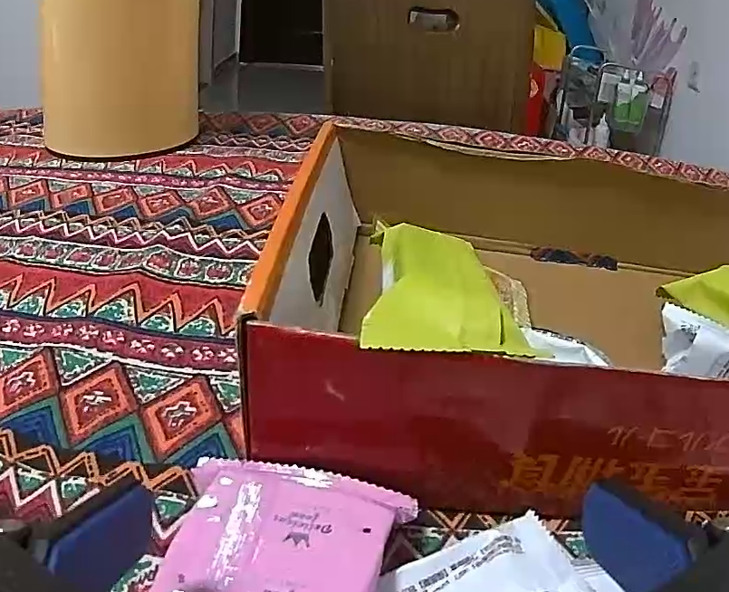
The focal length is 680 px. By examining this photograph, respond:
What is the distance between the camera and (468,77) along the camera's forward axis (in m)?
1.137

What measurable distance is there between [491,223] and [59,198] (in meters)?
0.294

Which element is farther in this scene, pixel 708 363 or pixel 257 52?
pixel 257 52

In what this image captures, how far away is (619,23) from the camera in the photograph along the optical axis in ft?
7.741

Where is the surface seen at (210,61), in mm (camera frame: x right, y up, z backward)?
(-971, 1488, -4033)

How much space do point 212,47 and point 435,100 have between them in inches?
131.95

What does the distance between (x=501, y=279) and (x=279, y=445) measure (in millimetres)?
193

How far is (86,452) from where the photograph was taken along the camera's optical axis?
0.769 feet

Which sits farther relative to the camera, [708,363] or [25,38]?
[25,38]

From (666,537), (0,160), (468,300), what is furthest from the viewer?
(0,160)

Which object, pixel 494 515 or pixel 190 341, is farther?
pixel 190 341

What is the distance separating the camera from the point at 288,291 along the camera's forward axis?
23.6 centimetres

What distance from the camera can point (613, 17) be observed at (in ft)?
7.940

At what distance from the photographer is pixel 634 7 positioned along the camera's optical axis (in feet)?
7.207

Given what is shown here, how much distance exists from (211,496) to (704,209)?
1.142 feet

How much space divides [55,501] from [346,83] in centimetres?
98.5

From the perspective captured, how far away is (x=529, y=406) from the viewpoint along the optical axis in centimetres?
19.7

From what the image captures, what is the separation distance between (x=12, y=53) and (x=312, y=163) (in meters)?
2.777

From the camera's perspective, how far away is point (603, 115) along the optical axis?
1950mm

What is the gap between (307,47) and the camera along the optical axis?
15.003 feet

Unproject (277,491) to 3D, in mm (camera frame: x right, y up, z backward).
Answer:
(-26, -59, -198)

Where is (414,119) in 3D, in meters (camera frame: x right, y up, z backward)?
(0.085, 0.304, -1.141)

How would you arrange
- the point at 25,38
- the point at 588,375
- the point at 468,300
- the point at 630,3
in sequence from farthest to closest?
the point at 25,38 → the point at 630,3 → the point at 468,300 → the point at 588,375
